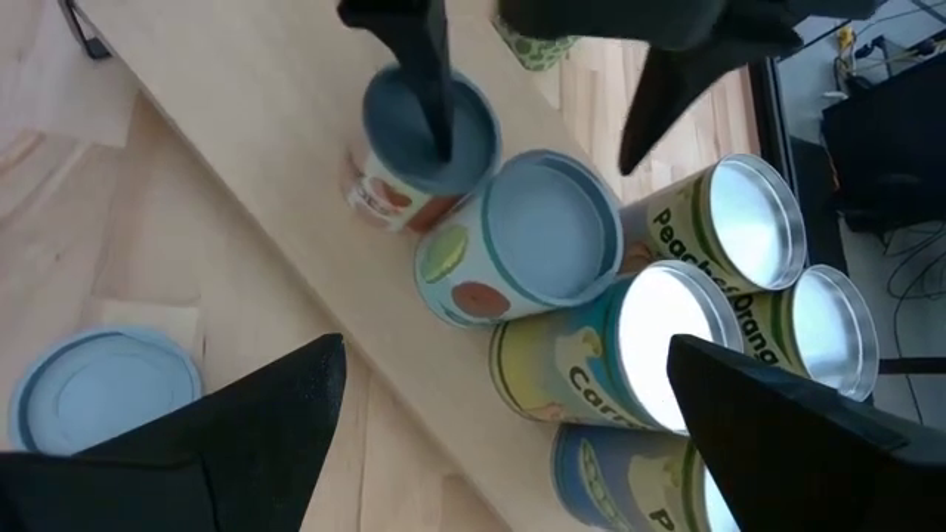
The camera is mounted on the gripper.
> To line the hand up with the flat can @ (102, 392), how far left or right, and how far up or down?
16.4 cm left; 6.2 cm down
> Along the direction of approach, how far does the flat can @ (102, 392) lie ahead of the tips?
7.0 cm
